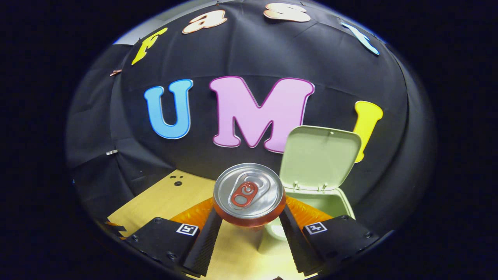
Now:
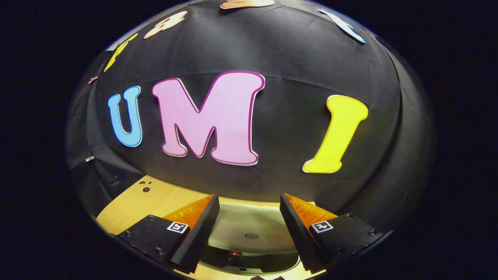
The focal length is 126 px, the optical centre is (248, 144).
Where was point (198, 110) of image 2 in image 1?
[259, 106]
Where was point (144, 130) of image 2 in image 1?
[192, 122]
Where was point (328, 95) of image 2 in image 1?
[355, 100]
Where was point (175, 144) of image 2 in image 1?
[229, 135]
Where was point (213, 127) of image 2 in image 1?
[271, 121]
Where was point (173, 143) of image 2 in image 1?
[227, 135]
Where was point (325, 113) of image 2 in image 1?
[353, 114]
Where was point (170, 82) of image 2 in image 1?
[232, 79]
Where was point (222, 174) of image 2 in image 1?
[269, 163]
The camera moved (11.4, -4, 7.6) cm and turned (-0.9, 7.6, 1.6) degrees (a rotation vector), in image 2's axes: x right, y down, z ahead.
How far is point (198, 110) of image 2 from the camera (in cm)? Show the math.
Same point in image 1: (259, 106)
Lens distortion: too large to triangulate
Estimated depth ≈ 30.8 cm
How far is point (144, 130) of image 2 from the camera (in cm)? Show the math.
Same point in image 1: (192, 122)
Lens distortion: too large to triangulate
Estimated depth ≈ 35.8 cm
